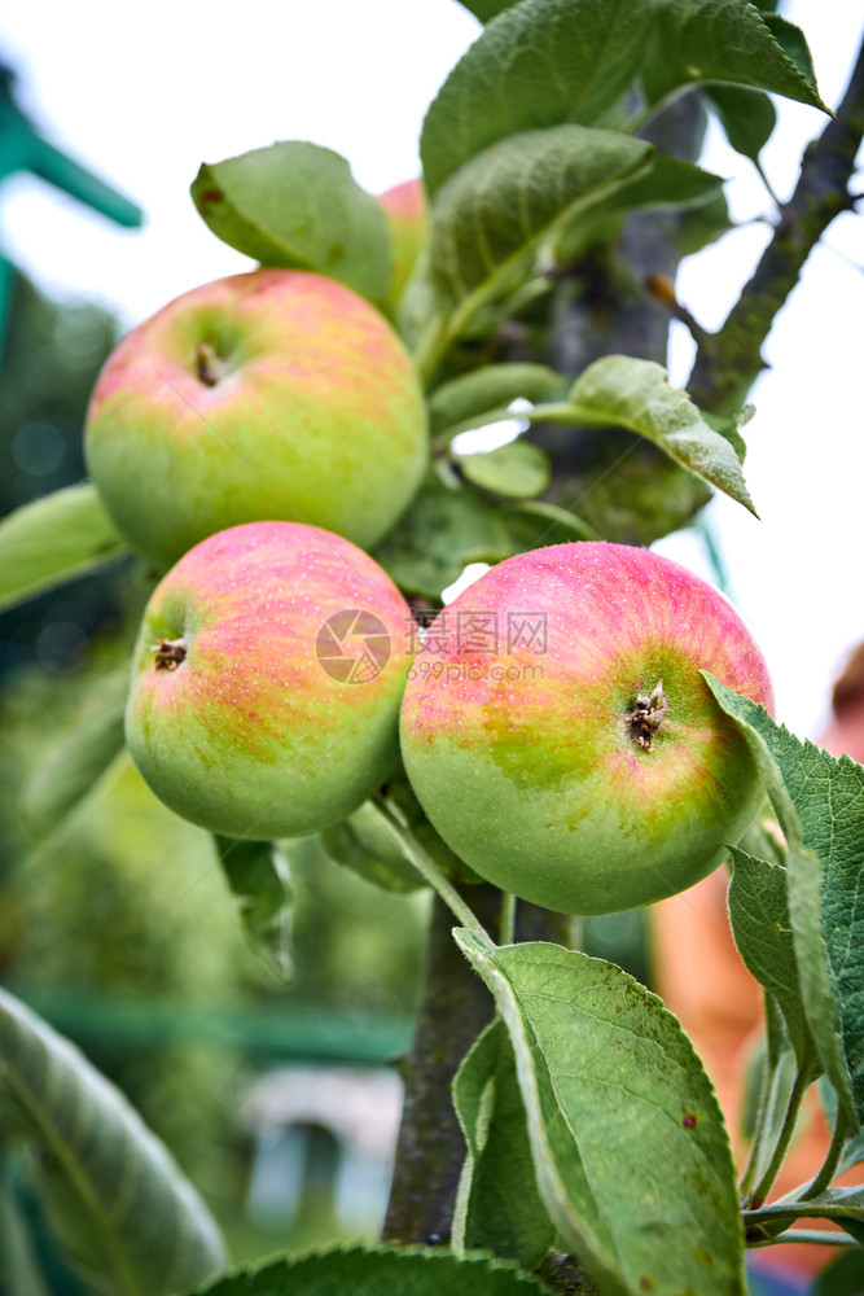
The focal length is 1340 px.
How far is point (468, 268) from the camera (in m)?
0.336
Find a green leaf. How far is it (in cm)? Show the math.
Position in the image: (496, 1157)
Edge pixels: (486, 1028), (507, 1256)
Span in pixels = sqrt((507 - 486)^2 + (1256 - 1028)^2) = 229 px
Physical span ≈ 4.5 cm
Depth = focal length * physical span / span in pixels = 1340 * 4.5 / 229 = 26.3 cm
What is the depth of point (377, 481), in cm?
30.8
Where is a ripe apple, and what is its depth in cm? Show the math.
Position in the image: (583, 726)
Edge pixels: (557, 544), (614, 910)
Span in pixels = sqrt((614 - 557)^2 + (910 - 544)^2) = 370 px
Physical span ≈ 6.8 cm
Depth = focal length * physical span / span in pixels = 1340 * 6.8 / 370 = 24.6 cm
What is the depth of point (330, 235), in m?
0.328
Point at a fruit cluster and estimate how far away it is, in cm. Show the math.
Position in the image: (336, 638)
Edge pixels: (97, 389), (714, 866)
Span in pixels = sqrt((714 - 97)^2 + (866 - 389)^2) = 780 px
Physical span ≈ 15.6 cm
Depth = focal length * physical span / span in pixels = 1340 * 15.6 / 780 = 26.8 cm
